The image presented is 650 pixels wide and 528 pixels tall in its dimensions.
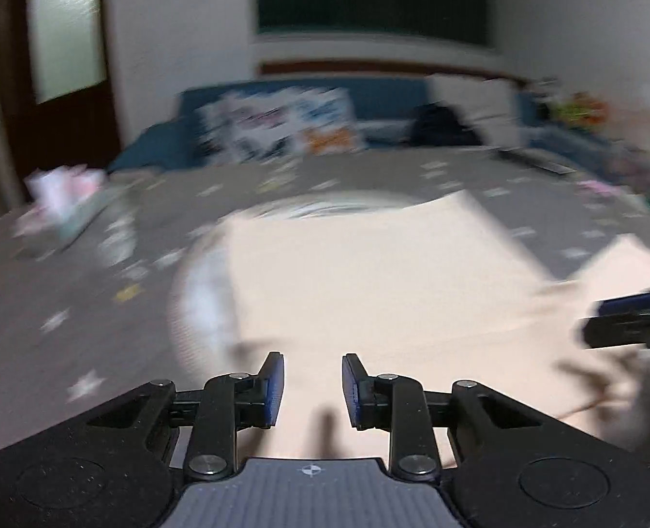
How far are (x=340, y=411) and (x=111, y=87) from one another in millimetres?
2067

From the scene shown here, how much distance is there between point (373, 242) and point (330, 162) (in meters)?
0.26

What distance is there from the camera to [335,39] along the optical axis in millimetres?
2120

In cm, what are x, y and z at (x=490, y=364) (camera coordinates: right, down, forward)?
(11.1, 6.6, 21.5)

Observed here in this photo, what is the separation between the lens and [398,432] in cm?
7.3

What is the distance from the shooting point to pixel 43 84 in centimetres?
155.1

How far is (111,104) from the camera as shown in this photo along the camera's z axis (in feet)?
5.21

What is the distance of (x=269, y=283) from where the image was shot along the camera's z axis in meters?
0.30

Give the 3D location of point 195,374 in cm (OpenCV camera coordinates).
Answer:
(-8.4, 7.2, 21.7)

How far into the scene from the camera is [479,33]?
2.43 meters

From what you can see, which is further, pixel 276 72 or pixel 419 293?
pixel 276 72

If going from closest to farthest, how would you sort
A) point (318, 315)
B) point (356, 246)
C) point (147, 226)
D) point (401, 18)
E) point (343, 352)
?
1. point (343, 352)
2. point (318, 315)
3. point (356, 246)
4. point (147, 226)
5. point (401, 18)

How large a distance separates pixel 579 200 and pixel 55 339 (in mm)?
698

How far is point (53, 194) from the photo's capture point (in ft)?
1.10

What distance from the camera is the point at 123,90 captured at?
5.159ft

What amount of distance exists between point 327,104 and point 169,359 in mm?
1560

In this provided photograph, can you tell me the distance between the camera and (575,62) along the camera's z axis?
1.69m

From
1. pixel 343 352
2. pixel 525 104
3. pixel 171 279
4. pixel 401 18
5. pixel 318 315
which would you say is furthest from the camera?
pixel 401 18

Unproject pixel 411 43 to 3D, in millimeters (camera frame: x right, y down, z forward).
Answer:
(645, -1622, 2241)

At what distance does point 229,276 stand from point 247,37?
6.000 ft

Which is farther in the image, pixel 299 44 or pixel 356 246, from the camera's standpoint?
pixel 299 44

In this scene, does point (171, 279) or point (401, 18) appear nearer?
point (171, 279)

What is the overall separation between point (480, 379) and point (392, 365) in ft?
0.19
